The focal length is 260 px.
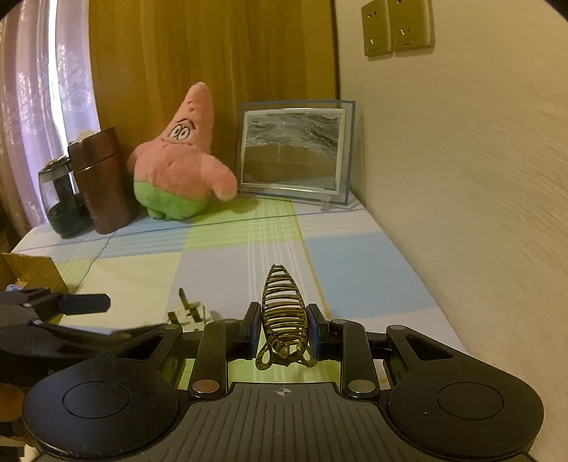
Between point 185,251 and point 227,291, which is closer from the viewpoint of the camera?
point 227,291

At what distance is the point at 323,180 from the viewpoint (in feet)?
1.382

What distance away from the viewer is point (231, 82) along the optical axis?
1.403ft

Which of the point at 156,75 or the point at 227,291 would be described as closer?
the point at 227,291

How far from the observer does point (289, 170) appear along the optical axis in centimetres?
44.3

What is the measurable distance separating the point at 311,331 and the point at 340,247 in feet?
0.783

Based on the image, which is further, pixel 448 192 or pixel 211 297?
pixel 211 297

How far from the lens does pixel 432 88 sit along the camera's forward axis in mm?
195

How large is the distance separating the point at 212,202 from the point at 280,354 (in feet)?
1.343

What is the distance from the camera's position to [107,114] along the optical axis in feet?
1.359

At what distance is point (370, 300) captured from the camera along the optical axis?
10.21 inches

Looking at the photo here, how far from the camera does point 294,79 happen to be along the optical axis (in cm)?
43.6

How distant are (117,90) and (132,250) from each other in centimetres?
33.5

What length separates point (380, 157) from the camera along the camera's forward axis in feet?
1.151

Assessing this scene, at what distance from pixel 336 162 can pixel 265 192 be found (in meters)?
0.140

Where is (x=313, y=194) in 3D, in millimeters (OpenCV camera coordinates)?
(52, -86, 434)

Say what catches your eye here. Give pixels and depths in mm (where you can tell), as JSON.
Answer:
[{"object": "plug", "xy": [190, 315], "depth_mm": 216}, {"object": "cardboard box", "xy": [32, 270]}, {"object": "dark glass jar", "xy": [62, 203]}]

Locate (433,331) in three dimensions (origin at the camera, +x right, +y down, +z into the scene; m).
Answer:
(0.143, 0.081, 0.214)
